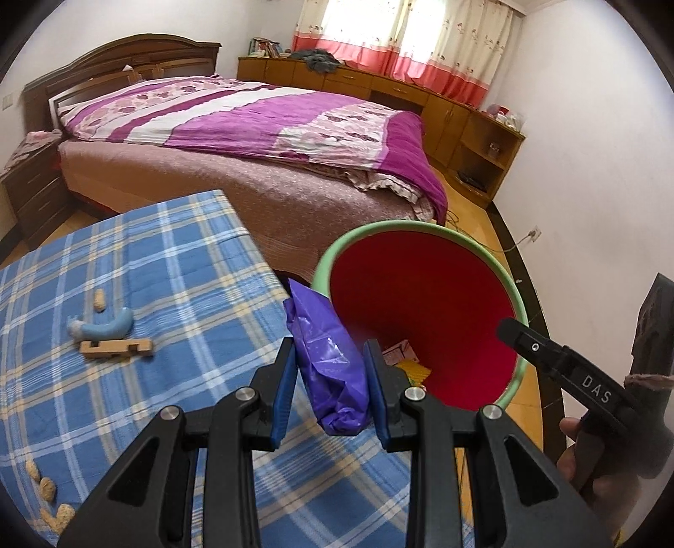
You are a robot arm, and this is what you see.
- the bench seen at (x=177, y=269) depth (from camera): 227 millimeters.
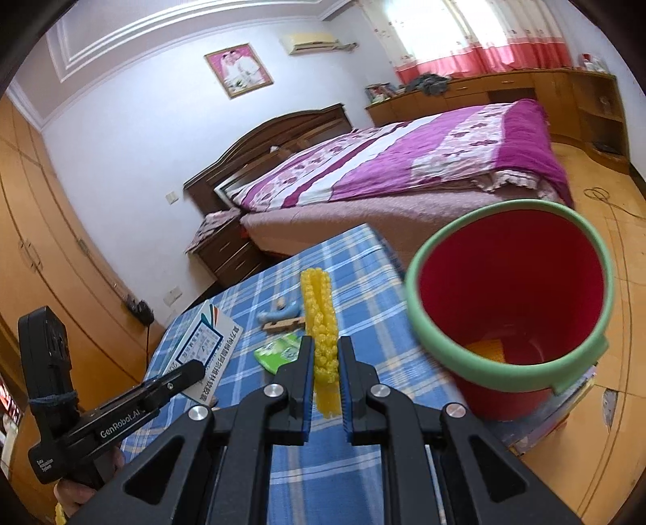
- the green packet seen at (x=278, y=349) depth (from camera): 284 millimeters.
